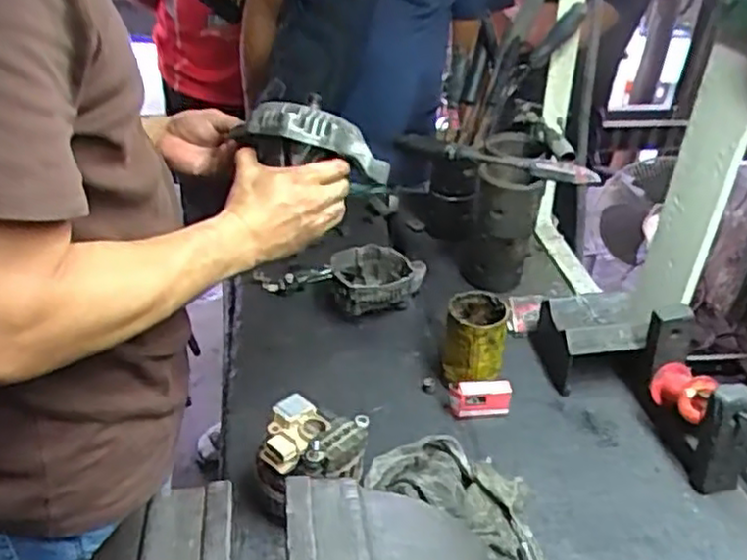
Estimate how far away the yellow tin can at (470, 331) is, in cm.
91.6
